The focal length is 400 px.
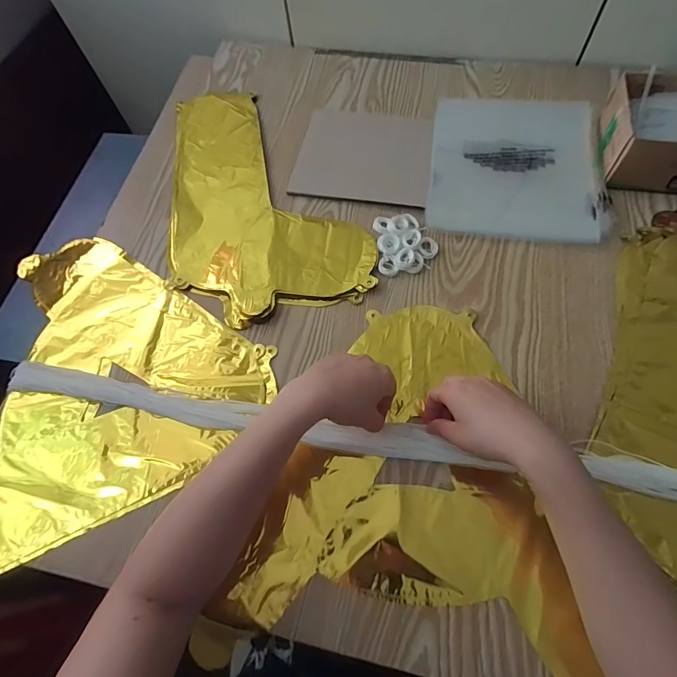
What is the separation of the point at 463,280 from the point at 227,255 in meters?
0.29

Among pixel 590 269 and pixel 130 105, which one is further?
pixel 130 105

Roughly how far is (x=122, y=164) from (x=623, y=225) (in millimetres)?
732

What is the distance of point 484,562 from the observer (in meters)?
0.35

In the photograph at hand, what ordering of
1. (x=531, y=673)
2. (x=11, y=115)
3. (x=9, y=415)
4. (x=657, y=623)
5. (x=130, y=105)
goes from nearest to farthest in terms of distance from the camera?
(x=657, y=623)
(x=531, y=673)
(x=9, y=415)
(x=11, y=115)
(x=130, y=105)

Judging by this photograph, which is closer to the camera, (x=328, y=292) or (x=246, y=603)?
(x=246, y=603)

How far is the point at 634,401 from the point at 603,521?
16.3cm

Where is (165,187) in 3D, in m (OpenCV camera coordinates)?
(-0.246, -0.215, 0.569)

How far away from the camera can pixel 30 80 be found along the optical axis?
0.82 meters

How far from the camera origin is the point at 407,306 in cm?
46.4

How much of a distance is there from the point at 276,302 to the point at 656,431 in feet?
1.35

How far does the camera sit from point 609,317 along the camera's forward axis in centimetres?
44.0

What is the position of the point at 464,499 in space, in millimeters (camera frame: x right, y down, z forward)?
(119, 151, 377)

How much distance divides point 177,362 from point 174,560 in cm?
21.6

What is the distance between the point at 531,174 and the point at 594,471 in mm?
371

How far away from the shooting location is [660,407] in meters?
0.39

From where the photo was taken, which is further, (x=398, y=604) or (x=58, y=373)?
(x=58, y=373)

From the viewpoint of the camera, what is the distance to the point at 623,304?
0.44 m

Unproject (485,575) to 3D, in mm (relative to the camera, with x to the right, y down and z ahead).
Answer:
(127, 206, 348)

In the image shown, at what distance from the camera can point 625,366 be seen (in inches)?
16.41

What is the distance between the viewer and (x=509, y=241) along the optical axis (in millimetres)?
493

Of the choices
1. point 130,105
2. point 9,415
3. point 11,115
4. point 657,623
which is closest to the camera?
point 657,623

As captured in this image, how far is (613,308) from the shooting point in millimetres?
445
